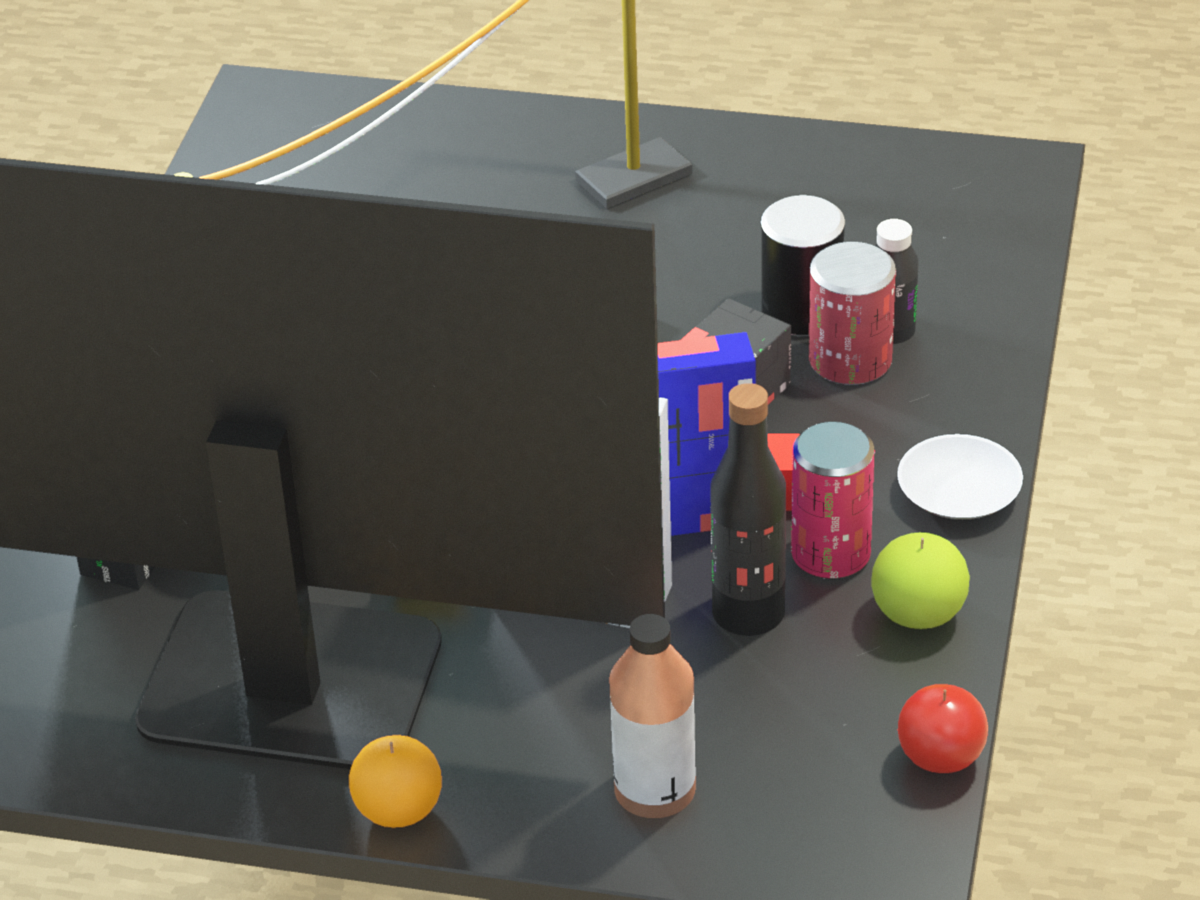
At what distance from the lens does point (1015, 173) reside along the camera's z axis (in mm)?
2942

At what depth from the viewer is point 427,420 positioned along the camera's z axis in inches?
87.78

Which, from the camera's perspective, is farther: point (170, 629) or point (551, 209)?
point (551, 209)

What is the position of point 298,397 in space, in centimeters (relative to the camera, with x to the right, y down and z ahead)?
(-22.2, -3.9, 224.2)

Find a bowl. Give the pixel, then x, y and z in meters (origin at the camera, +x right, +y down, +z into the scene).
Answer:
(960,476), at (0.309, 0.023, 2.610)

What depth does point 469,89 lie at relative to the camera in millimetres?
3080

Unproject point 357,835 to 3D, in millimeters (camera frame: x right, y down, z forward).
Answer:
(-186, 295, 2331)

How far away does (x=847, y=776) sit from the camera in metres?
2.36

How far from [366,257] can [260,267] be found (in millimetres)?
82

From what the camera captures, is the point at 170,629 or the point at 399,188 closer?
the point at 170,629

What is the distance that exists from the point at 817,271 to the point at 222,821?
725mm

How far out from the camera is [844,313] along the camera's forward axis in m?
2.65

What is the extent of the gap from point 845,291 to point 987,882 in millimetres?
1000

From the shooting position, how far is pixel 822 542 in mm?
2495

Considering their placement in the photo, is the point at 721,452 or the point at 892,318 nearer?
the point at 721,452

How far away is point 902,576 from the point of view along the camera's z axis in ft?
7.99

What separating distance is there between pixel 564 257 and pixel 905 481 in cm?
58.8

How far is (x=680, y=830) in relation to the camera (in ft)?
7.62
